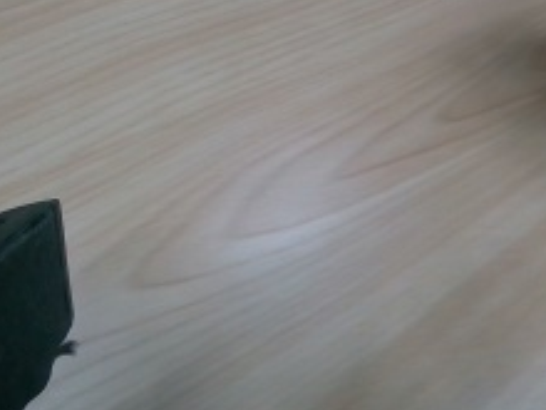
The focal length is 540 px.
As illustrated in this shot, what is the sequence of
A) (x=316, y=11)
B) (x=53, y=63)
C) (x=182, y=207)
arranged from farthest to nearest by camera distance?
(x=316, y=11)
(x=53, y=63)
(x=182, y=207)

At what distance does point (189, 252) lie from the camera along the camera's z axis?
0.14 m

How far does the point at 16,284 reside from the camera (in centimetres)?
7.5

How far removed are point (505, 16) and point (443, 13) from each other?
30 mm

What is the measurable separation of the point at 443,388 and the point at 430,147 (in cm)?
8.1

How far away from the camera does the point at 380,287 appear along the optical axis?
0.14m

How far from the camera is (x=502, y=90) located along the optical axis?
0.20 meters

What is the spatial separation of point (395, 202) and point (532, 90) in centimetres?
8.8

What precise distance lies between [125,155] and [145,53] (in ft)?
0.16

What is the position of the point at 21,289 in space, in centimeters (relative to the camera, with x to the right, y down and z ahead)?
(-3.6, 1.2, 7.7)

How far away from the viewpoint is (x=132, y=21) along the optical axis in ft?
0.64

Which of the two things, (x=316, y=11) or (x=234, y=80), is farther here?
(x=316, y=11)

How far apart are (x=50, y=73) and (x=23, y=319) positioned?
0.12 metres

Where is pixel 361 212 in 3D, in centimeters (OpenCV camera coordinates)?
(2.5, 0.2, 15.5)

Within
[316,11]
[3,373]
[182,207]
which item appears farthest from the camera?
[316,11]

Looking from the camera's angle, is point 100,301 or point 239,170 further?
point 239,170

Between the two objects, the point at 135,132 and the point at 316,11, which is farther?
the point at 316,11

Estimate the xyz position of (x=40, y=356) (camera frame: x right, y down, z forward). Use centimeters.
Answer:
(-3.5, 2.3, 8.2)

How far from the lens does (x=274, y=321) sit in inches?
5.10

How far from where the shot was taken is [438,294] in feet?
0.46

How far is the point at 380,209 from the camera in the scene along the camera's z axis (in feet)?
0.51

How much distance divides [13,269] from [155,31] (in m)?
0.14

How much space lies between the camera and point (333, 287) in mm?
138
